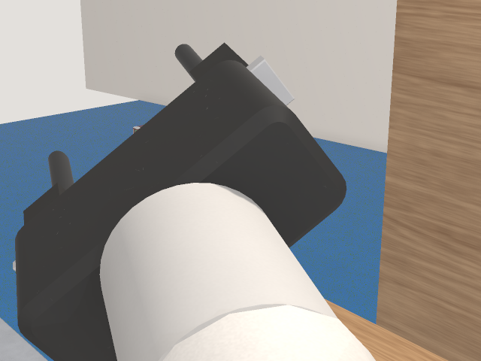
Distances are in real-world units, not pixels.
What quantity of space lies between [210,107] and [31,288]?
0.254 ft

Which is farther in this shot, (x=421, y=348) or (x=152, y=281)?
(x=421, y=348)

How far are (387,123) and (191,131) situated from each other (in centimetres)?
351.6

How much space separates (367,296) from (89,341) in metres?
2.162

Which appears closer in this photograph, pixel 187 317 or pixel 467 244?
pixel 187 317

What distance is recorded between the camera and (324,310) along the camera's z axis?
0.170m

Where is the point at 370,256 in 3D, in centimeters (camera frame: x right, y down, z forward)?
(43.5, 25.4, 260.1)

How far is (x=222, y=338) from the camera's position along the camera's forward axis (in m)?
0.152

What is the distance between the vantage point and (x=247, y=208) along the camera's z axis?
21.2 centimetres

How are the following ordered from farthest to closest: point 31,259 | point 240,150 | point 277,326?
point 31,259 → point 240,150 → point 277,326

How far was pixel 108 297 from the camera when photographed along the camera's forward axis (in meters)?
0.204

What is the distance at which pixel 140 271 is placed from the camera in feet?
0.621

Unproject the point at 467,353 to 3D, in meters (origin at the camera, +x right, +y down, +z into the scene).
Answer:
(0.219, 0.167, 0.753)

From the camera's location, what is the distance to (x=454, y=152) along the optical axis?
2.346ft

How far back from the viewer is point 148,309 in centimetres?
17.6

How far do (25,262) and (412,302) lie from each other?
1.986 ft

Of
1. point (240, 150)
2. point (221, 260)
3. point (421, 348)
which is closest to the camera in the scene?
point (221, 260)

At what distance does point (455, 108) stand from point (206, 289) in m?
0.579

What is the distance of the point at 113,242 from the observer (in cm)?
21.3

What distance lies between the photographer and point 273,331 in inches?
5.97

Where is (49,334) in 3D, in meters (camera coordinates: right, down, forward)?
(-0.056, 0.045, 0.228)

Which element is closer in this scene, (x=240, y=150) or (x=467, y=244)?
(x=240, y=150)
